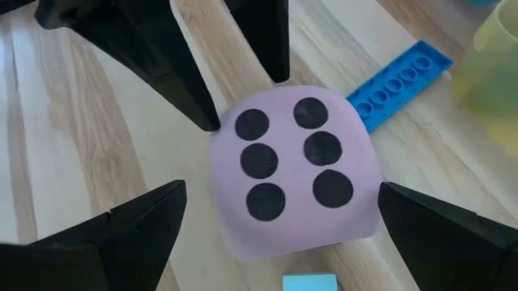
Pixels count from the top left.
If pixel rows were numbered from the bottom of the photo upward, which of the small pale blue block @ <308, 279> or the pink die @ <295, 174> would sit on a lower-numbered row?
the small pale blue block
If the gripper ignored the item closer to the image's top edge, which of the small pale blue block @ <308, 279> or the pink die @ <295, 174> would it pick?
the small pale blue block
